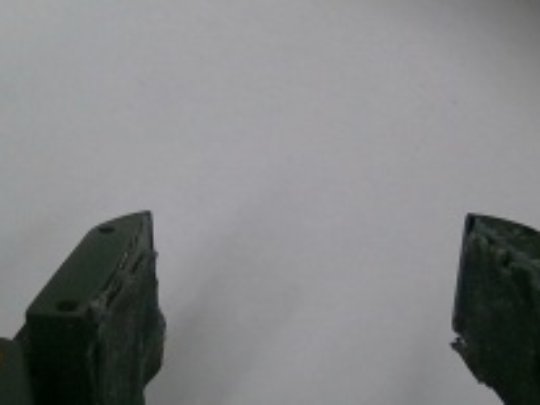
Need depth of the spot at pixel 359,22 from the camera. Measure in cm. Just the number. 22.0
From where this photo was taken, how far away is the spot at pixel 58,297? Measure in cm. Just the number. 7.0
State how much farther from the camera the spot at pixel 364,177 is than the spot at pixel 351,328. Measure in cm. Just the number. 2.9
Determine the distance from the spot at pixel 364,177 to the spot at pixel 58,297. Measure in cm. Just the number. 12.6
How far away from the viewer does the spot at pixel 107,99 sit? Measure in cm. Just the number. 16.6
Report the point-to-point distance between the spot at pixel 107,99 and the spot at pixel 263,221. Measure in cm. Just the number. 5.8
